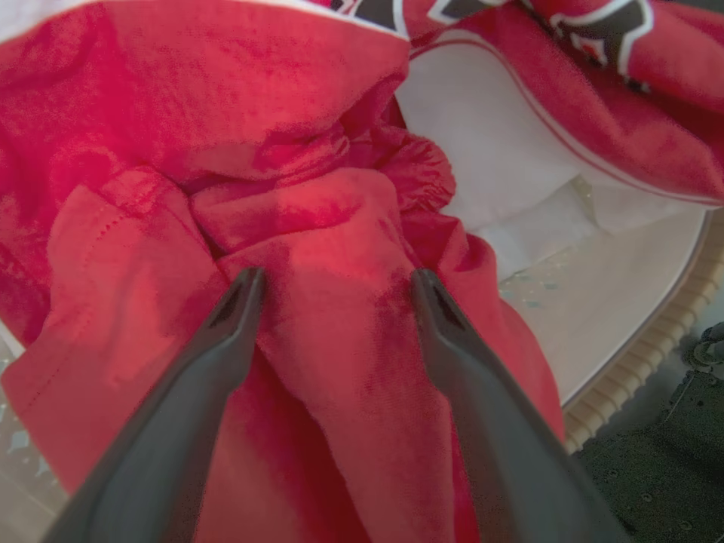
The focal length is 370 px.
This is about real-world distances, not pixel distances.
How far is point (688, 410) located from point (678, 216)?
26.6cm

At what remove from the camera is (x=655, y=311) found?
13.2 centimetres

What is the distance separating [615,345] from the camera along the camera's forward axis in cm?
13.2

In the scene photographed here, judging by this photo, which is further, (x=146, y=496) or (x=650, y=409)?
(x=650, y=409)

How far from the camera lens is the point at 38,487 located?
114 millimetres

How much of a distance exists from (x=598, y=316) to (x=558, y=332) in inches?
0.59

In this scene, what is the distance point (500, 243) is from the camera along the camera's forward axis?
194 millimetres

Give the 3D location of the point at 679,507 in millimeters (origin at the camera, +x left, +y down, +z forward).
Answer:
(-233, 173, 268)

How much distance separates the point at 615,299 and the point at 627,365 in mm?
31

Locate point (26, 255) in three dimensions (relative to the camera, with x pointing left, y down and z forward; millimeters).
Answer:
(138, -7, 136)

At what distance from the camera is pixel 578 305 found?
6.07 inches

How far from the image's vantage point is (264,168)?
0.412ft

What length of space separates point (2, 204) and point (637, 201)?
10.20 inches

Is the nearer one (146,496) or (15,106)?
(146,496)

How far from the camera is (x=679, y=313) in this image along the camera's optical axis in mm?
127

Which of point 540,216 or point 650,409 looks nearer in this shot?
point 540,216

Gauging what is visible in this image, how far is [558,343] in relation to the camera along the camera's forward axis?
14.6cm

